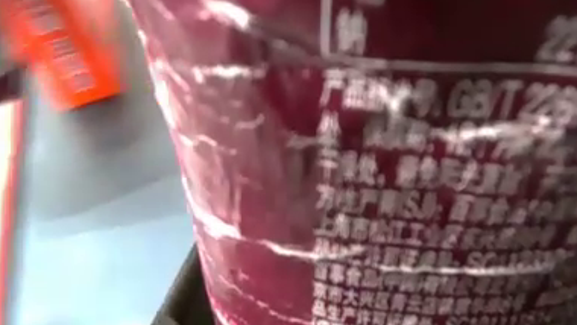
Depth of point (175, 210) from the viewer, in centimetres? 28 centimetres
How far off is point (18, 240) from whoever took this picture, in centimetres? 28 centimetres
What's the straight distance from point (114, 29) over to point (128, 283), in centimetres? 24 centimetres
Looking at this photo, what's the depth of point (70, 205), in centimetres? 29 centimetres
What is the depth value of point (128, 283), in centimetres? 25 centimetres
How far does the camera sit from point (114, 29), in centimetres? 41 centimetres
